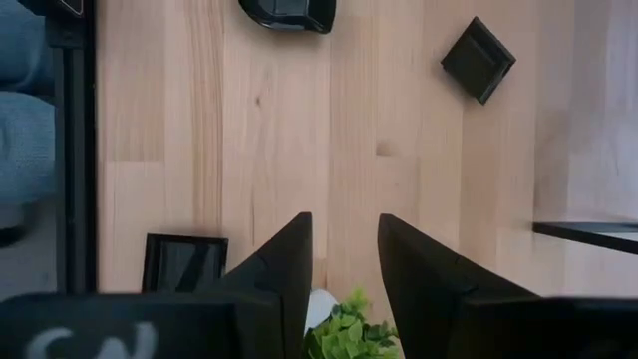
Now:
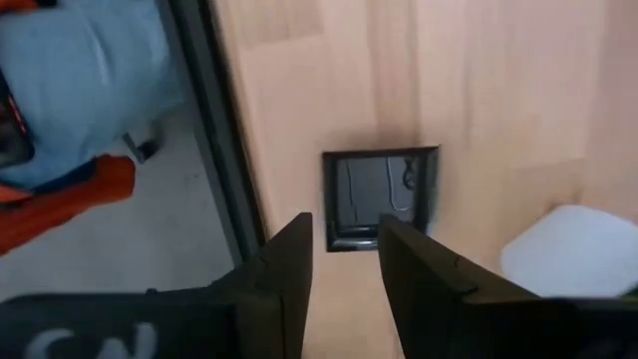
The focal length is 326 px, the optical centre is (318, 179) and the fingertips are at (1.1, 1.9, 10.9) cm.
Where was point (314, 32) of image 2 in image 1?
[159, 158]
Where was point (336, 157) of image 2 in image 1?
[160, 239]
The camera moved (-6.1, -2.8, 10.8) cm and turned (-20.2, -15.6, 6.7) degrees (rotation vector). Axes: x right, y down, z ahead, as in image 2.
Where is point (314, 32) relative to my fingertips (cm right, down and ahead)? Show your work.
In image 1: (159, 158)
Lens distortion: small
Without the rotation = (159, 158) rotated by (20.2, 15.6, -6.7) degrees = (243, 56)
Parallax in x = 243 − 314 = -71 px
Pixels from centre = 243 − 318 = -75 px
Depth = (focal length × move right − pixels from centre × move ahead) / parallax = (326 × (-6.1) − (-75) × 10.8) / (-71) = (-1988.6 − (-810)) / (-71) = -1178.6 / (-71) = 16.6 cm
Right of the camera = (x − centre x) × depth / focal length = (314 − 318) × 16.6 / 326 = -0.2 cm
Down from the camera = (y − centre y) × depth / focal length = (32 − 179) × 16.6 / 326 = -7.5 cm
From the fingertips = (right, down, depth) − fingertips = (-0.2, -7.5, 16.6) − (1.1, 1.9, 10.9) = (-1.3, -9.4, 5.7) cm
Between the fingers? no
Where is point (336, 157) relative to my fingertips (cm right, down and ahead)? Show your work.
In image 1: (160, 239)
Lens distortion: small
Without the rotation = (160, 239) rotated by (20.2, 15.6, -6.7) degrees = (261, 134)
Parallax in x = 261 − 336 = -75 px
Pixels from centre = 261 − 318 = -57 px
Depth = (focal length × move right − pixels from centre × move ahead) / parallax = (326 × (-6.1) − (-57) × 10.8) / (-75) = (-1988.6 − (-615.6)) / (-75) = -1373 / (-75) = 18.3 cm
Right of the camera = (x − centre x) × depth / focal length = (336 − 318) × 18.3 / 326 = 1.0 cm
Down from the camera = (y − centre y) × depth / focal length = (157 − 179) × 18.3 / 326 = -1.2 cm
From the fingertips = (right, down, depth) − fingertips = (1.0, -1.2, 18.3) − (1.1, 1.9, 10.9) = (-0.1, -3.1, 7.4) cm
Between the fingers? no
